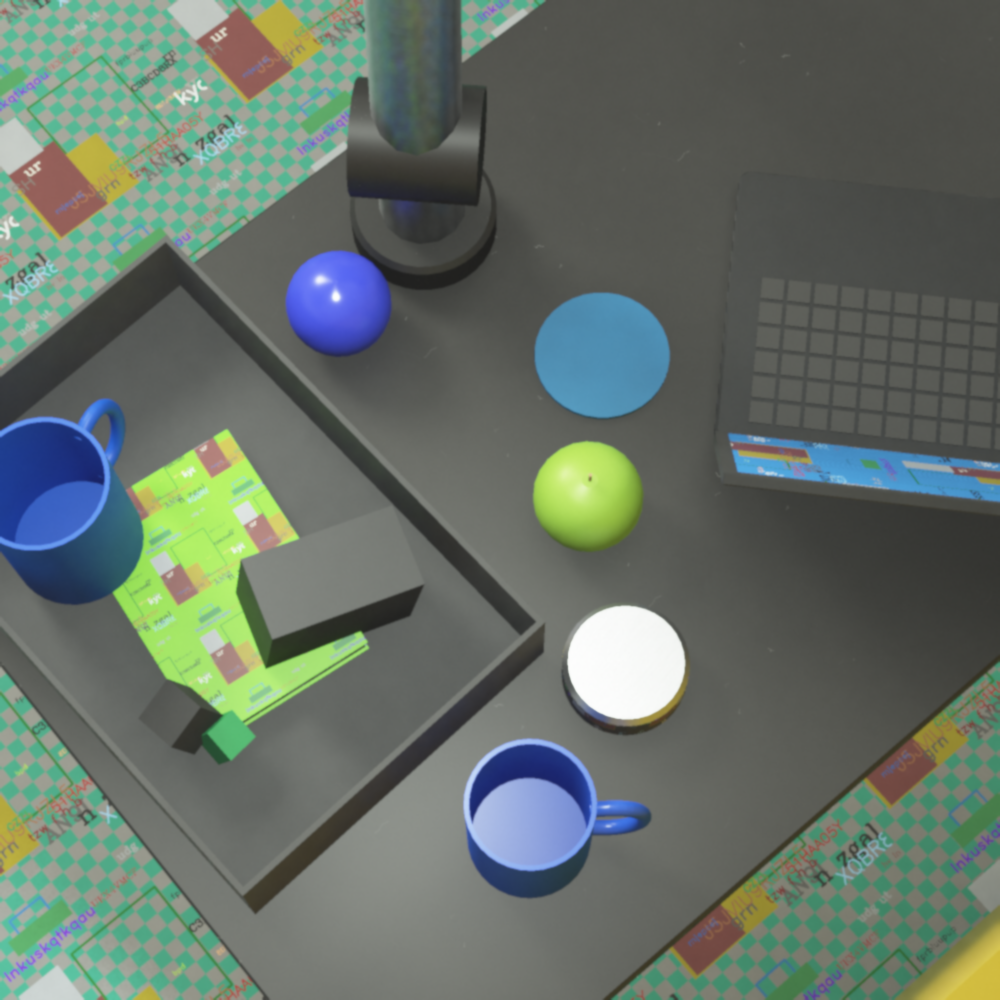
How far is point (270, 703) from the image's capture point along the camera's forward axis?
5.023 ft

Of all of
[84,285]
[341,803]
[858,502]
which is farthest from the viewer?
[84,285]

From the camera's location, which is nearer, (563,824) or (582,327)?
(563,824)

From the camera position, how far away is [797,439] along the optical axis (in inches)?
62.88

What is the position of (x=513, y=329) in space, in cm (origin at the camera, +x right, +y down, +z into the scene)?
(1.0, -12.2, 163.8)

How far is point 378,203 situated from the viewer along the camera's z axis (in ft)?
5.356

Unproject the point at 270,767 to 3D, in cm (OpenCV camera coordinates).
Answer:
(-15.3, 17.9, 153.2)

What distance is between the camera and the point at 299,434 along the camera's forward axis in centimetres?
161.0

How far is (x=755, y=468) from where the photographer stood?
56.70 inches

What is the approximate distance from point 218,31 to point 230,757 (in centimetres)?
115.2

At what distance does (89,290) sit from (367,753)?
94.7cm

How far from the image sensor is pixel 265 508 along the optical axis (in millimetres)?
1575

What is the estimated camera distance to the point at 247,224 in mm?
1666

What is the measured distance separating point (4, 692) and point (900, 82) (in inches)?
41.06

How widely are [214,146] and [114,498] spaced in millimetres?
985

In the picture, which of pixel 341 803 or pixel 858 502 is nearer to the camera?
pixel 341 803

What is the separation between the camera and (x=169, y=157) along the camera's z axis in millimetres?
2385
